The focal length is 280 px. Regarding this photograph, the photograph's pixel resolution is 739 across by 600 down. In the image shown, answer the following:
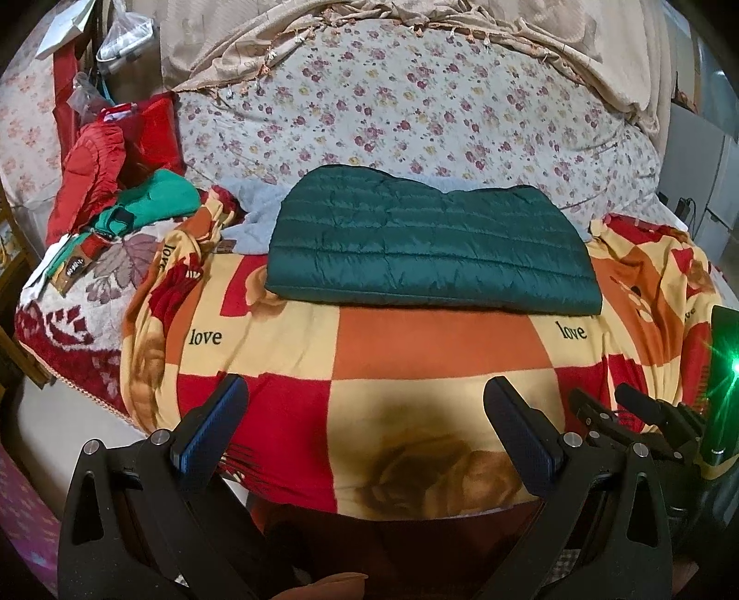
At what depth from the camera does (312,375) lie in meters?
0.282

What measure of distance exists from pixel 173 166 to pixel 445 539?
43.80 inches

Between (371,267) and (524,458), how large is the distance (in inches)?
10.07

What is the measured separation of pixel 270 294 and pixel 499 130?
637 mm

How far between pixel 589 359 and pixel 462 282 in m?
0.209

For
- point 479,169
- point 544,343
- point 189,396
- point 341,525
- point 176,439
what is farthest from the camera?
point 479,169

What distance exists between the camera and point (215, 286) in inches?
15.52

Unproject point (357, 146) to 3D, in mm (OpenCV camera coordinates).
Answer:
(-20, -355, 581)

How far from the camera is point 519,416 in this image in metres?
0.082

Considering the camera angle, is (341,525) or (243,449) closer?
(243,449)

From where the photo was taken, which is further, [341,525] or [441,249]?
[341,525]

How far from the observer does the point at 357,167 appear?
436 millimetres

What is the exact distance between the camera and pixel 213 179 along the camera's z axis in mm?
609

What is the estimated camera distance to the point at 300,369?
285 mm

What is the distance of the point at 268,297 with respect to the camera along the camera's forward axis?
365 millimetres

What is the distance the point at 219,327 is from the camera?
32.7cm

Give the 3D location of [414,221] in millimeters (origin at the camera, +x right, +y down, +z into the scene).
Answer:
(60, -99, 336)

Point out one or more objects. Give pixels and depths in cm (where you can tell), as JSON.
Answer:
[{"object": "floral quilt", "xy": [393, 106], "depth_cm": 54.3}, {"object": "dark green quilted jacket", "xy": [429, 244], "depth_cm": 30.7}, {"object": "beige fringed cloth", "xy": [305, 17]}]
